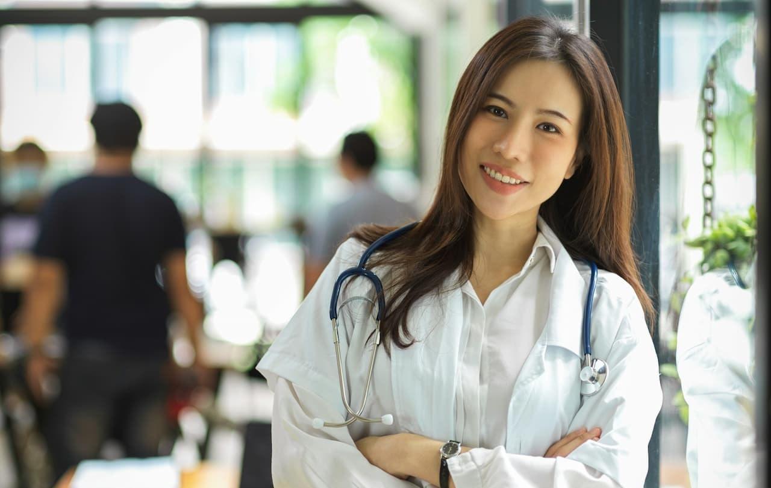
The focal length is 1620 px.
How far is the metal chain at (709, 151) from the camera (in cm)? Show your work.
Endpoints: (710, 57), (707, 229)
Real size ~ 21.2 cm
Size in the image = sqrt((710 - 707)**2 + (229 - 57)**2) = 172 px
Depth = focal length * real size / size in the image = 1620 * 21.2 / 172 = 199.7 cm
